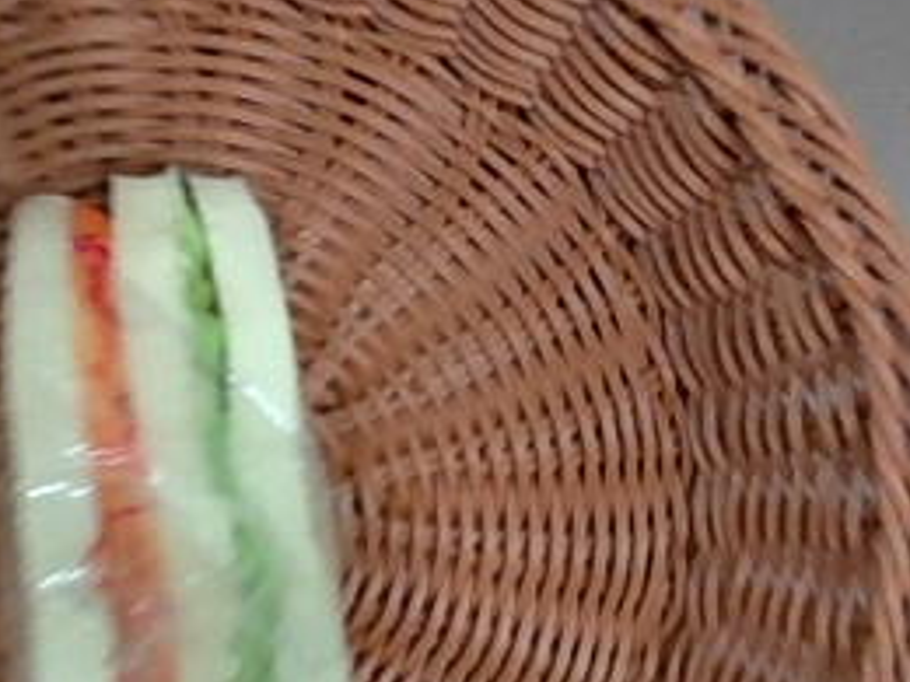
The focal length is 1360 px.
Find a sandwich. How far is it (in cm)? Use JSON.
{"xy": [187, 613], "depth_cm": 22.4}
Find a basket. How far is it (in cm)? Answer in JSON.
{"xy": [635, 330], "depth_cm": 27.8}
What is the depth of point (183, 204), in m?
0.250
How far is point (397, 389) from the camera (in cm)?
28.7
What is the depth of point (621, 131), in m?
0.263
